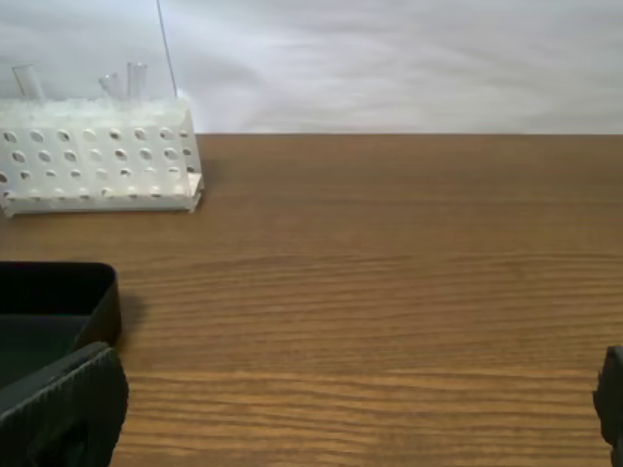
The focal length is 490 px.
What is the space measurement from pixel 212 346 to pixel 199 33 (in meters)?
0.393

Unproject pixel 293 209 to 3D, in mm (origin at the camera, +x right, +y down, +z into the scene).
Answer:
(-16, -23, 480)

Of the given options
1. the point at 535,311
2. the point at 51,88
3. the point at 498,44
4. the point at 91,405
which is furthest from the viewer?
the point at 51,88

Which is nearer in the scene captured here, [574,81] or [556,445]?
[556,445]

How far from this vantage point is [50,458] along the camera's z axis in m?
0.084

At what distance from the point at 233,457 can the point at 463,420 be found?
130mm

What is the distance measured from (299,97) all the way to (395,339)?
37.1cm

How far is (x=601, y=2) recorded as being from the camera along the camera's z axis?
0.510 metres

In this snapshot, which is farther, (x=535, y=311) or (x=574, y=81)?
(x=574, y=81)

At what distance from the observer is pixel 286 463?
263 mm

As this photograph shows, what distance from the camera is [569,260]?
392 millimetres

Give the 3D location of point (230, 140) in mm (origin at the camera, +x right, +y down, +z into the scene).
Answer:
(-99, -116, 622)

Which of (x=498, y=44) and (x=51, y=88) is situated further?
(x=51, y=88)

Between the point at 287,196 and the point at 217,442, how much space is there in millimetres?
275

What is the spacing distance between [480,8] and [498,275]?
32.3 cm

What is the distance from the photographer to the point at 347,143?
602 millimetres

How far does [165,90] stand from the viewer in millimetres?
616

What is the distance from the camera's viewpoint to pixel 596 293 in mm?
357

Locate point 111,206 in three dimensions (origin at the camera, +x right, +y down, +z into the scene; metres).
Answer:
(-0.188, -0.026, 0.483)

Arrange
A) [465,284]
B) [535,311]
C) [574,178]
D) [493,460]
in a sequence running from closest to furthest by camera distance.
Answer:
[493,460] < [535,311] < [465,284] < [574,178]

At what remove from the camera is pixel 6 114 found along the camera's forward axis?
0.460 meters

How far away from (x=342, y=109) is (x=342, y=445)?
0.435m

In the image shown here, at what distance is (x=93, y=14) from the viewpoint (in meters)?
0.572
